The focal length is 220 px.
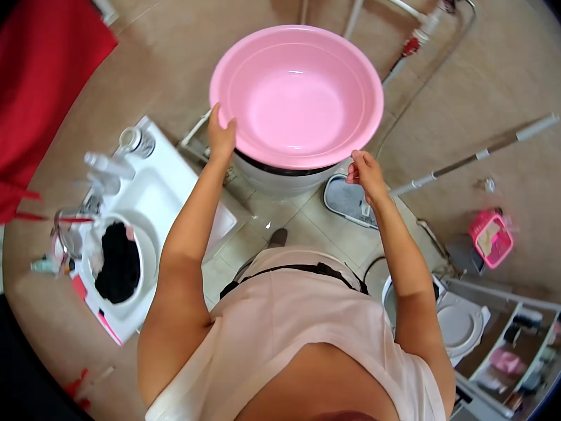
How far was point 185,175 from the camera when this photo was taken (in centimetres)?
62.6

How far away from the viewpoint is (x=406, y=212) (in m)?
1.482

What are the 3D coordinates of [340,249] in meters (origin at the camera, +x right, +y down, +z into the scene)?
(0.407, 0.266, 1.420)

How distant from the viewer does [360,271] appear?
1.424m

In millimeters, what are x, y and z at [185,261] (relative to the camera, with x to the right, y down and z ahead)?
(-162, 88, 337)

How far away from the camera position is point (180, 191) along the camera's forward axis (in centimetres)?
65.6

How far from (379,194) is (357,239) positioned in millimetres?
1042

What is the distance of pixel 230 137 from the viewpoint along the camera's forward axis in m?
0.451

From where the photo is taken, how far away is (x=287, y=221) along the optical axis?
55.19 inches

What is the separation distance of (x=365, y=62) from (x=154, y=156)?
72.6 centimetres

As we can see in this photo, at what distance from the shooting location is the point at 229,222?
61.7 cm

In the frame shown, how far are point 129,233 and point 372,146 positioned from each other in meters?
1.328

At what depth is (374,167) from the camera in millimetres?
433

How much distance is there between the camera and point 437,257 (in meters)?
1.415

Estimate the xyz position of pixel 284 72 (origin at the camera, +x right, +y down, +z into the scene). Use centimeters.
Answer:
(1.3, -40.8, 54.8)

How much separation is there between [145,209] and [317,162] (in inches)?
26.39
